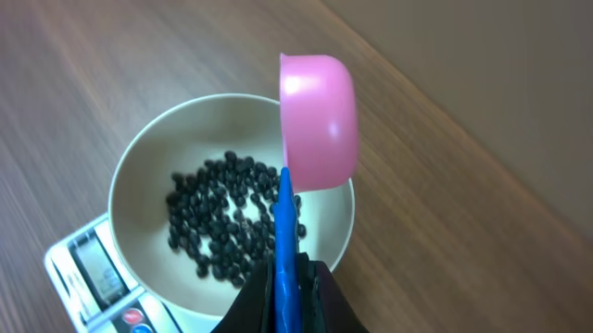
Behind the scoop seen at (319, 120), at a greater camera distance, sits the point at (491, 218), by 9 inches.
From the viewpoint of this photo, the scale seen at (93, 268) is 10 inches away.
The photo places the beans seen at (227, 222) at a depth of 10 inches.
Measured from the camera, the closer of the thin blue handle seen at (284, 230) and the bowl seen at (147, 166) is the thin blue handle.
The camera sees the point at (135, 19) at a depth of 16 inches.
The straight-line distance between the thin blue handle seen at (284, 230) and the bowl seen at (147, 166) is 7 inches.
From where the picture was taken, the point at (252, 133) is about 11 inches away.
